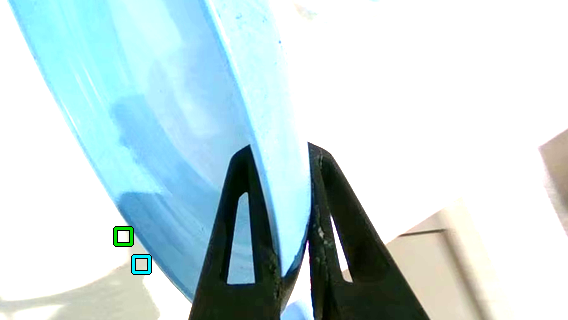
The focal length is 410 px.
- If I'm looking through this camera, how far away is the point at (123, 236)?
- ~9.7 inches
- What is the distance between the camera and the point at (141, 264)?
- ~9.7 inches
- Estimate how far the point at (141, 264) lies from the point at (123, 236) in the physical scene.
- ~0.8 inches
